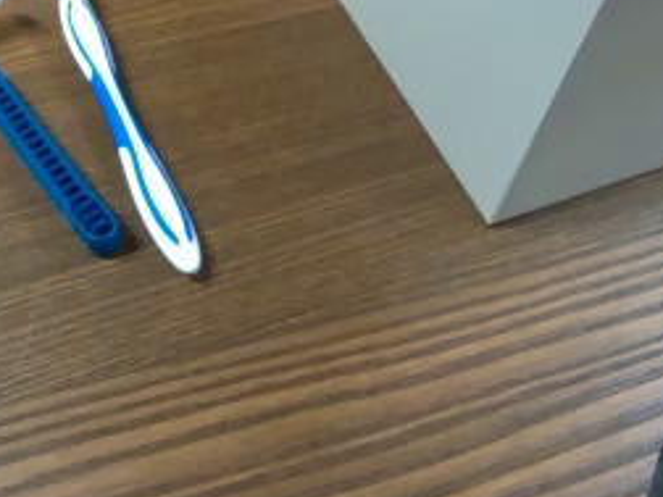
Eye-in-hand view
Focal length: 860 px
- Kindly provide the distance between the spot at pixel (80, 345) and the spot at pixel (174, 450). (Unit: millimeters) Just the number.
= 39
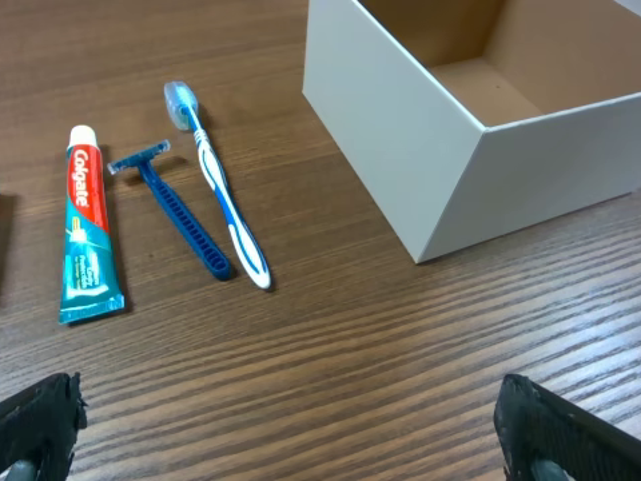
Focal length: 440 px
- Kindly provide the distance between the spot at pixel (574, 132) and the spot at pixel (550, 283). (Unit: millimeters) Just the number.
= 95
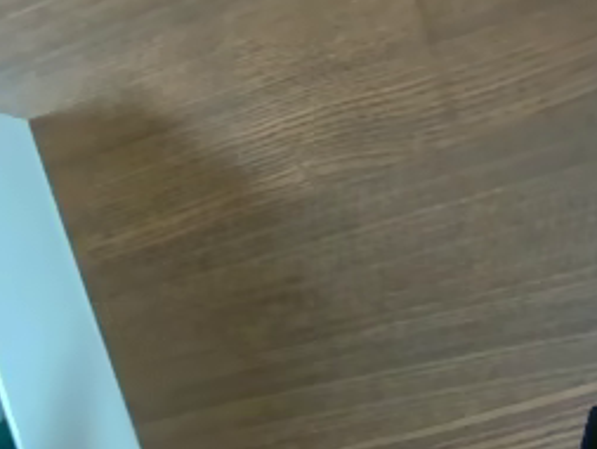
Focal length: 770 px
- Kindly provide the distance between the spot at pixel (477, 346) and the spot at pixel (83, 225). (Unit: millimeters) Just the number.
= 198
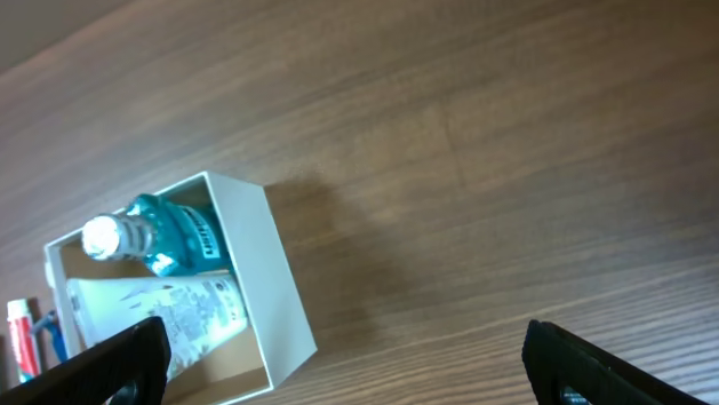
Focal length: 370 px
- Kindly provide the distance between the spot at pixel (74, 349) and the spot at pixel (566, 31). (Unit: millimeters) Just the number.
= 550
